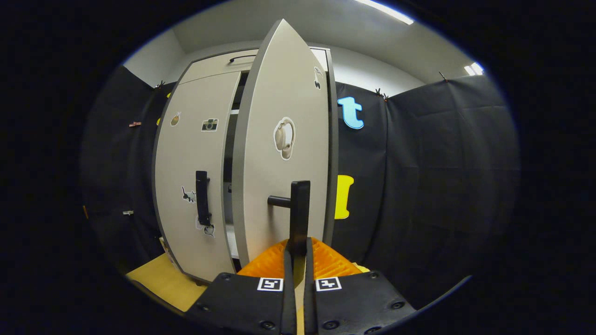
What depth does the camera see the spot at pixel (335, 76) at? About 83.3 cm.
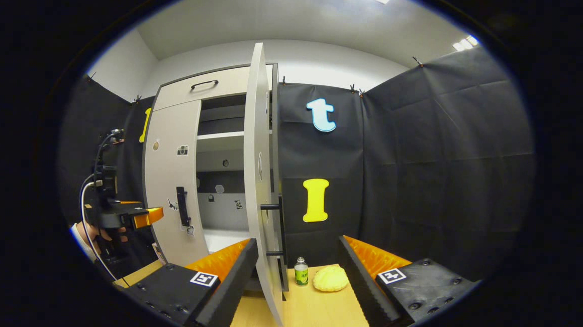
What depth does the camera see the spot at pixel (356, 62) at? About 110.0 cm.
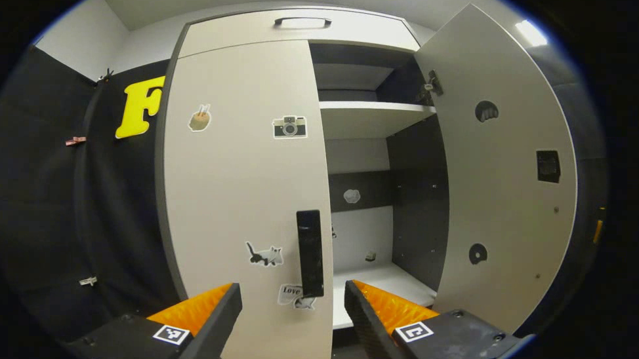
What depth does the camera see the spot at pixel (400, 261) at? About 56.1 cm.
